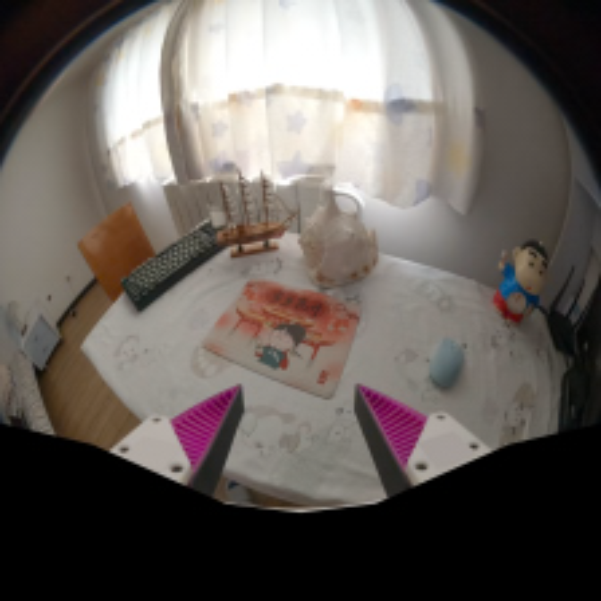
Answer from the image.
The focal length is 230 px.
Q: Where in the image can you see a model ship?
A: (250, 210)
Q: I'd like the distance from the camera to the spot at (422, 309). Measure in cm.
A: approx. 46.7 cm
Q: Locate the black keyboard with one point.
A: (170, 264)
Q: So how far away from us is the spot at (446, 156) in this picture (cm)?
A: approx. 49.5 cm
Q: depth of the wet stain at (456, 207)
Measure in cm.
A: not visible
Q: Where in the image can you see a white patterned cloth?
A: (162, 363)
